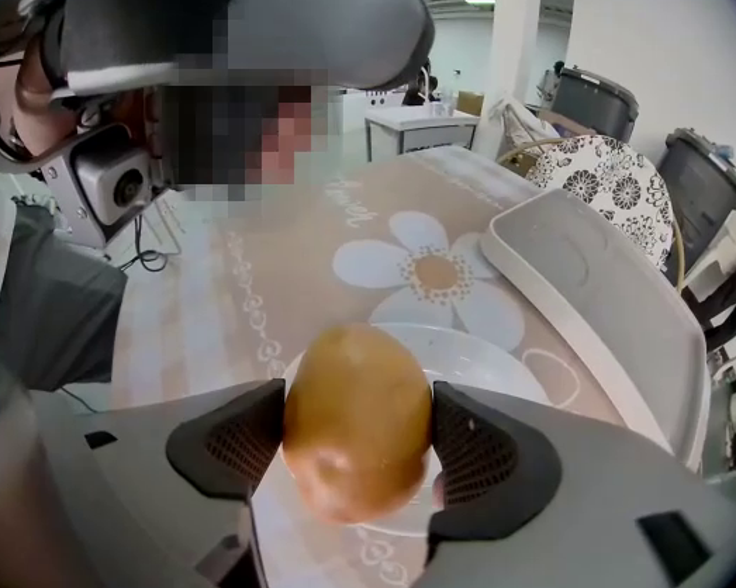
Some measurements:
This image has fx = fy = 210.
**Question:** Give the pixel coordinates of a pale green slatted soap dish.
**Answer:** Pale green slatted soap dish not visible

